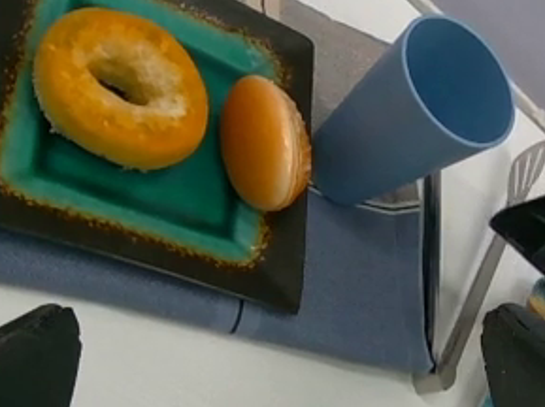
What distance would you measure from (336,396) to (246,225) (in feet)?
0.399

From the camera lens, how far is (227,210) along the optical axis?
0.443 metres

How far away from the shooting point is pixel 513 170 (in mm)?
656

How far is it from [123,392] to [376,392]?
174 mm

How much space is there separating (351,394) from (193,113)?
0.201m

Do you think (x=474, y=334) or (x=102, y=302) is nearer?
(x=102, y=302)

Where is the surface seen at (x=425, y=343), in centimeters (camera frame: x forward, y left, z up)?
(48.7, -10.3, -9.5)

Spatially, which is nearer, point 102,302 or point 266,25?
point 102,302

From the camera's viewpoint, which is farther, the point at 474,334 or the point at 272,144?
the point at 474,334

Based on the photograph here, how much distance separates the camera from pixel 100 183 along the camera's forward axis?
0.402 meters

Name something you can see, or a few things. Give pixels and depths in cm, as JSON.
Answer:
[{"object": "orange bagel", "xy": [119, 87], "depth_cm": 41.1}, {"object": "teal plate", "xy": [115, 230], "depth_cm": 39.2}]

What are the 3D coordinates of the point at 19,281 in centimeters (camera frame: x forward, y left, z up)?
(36.6, 12.4, -3.9)

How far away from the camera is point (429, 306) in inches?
20.12

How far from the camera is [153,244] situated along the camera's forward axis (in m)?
0.401

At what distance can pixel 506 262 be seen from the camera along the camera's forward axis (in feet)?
1.967

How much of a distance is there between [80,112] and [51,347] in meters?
0.260

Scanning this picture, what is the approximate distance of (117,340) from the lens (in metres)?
0.390

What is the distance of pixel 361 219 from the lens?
511 mm
